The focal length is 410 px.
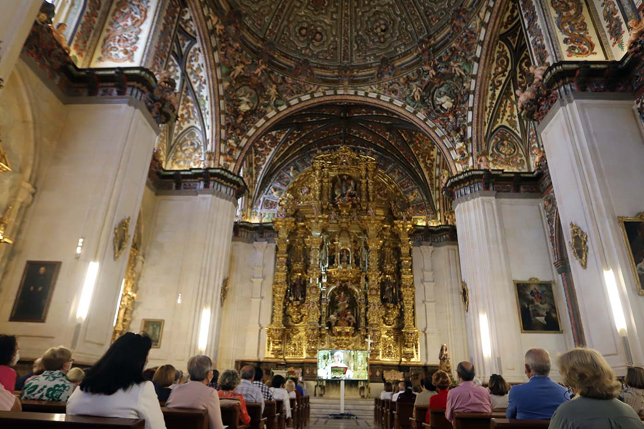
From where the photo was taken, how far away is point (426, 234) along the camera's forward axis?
19244 mm

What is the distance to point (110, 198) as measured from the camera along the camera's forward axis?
801cm

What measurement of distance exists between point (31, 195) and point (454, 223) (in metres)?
16.0

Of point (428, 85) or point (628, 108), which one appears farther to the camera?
point (428, 85)

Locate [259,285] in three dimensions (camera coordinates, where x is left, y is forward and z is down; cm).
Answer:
(283, 1826, 320)

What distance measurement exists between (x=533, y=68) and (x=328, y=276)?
11.9 metres

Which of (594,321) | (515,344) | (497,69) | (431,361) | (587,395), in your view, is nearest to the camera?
(587,395)

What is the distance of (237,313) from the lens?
696 inches

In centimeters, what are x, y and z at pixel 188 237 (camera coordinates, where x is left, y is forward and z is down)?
(422, 1289, 74)

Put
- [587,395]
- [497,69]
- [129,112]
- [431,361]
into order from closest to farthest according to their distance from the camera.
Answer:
[587,395] → [129,112] → [497,69] → [431,361]

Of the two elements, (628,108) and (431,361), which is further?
(431,361)

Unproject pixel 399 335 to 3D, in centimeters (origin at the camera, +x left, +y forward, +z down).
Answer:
(-335, 1750, 523)

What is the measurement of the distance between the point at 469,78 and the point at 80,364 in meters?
13.5

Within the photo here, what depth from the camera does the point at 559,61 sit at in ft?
28.6

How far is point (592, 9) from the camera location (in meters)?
9.36

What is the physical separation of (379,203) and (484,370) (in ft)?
33.0

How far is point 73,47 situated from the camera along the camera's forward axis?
889 centimetres

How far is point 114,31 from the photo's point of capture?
9547 mm

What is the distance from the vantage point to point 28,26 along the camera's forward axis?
5.16m

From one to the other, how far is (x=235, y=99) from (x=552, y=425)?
1425 centimetres

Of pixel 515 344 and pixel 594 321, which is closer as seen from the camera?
pixel 594 321

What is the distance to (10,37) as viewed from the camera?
4.89 m

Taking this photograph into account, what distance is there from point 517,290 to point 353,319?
7.79 metres
